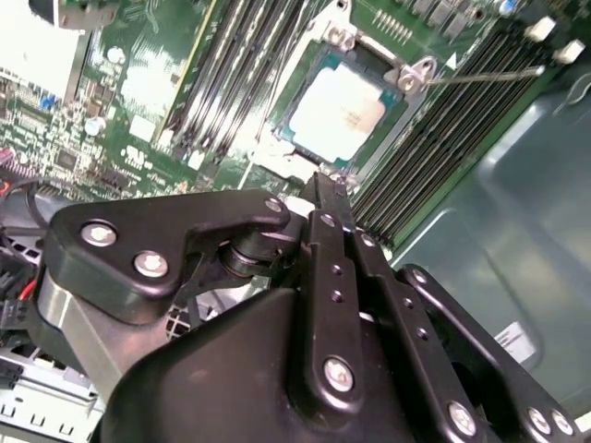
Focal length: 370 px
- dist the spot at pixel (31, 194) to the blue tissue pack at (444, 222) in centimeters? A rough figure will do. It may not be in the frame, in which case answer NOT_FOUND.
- NOT_FOUND
- What's the camera's distance to the spot at pixel (472, 376) in centimeters? A rough figure will do.
- 10 centimeters
- Let me know how far beyond the spot at pixel (187, 209) the cpu at (340, 109) sits along the viewing direction. (Unit: centimeters) A rough figure will do. It may not be in the frame, in which case answer NOT_FOUND.
- 11 centimeters
- What's the depth of the spot at pixel (439, 265) in this frame in centimeters? A rough figure will do.
- 22 centimeters
